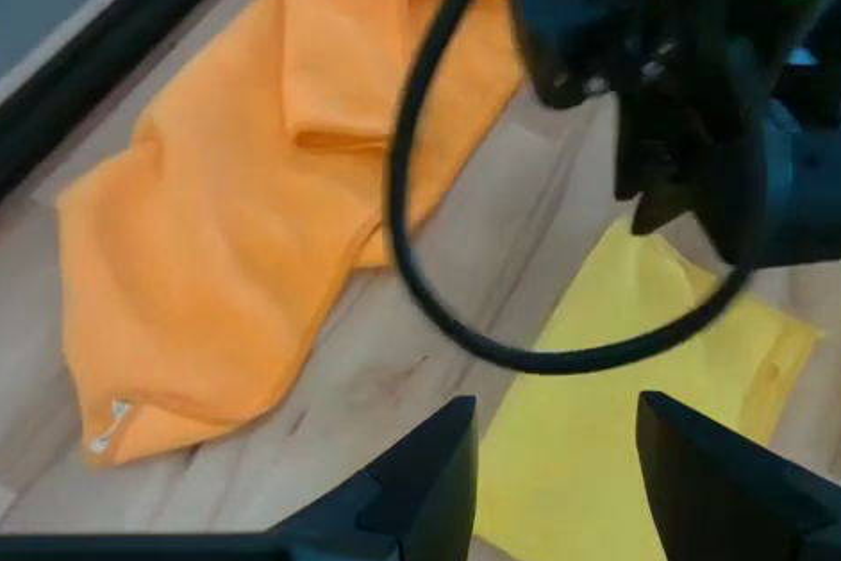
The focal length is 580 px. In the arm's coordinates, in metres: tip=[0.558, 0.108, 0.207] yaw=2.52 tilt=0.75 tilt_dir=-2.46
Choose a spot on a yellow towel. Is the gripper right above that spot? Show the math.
Yellow towel: at (561, 501)
Where the gripper would land: (429, 494)
Offset right in the picture: about 0.069 m
Offset up in the picture: about -0.002 m
Picture right, in the arm's axes = (cos(yaw), sin(yaw)) = (cos(2.52), sin(2.52)) = (-0.813, 0.582)
Picture up, in the arm's axes = (-sin(yaw), cos(yaw)) = (-0.582, -0.813)
Move = offset right * picture right + offset up * picture up = 0.069 * (-0.813, 0.582) + (-0.002) * (-0.582, -0.813) = (-0.055, 0.042) m
Target = tip + move = (0.558, 0.108) + (-0.055, 0.042) = (0.503, 0.150) m
Distance to move = sqrt((-0.055)^2 + 0.042^2) = 0.069 m
Lined up (within 0.02 m)? 0.069 >= 0.02, so no
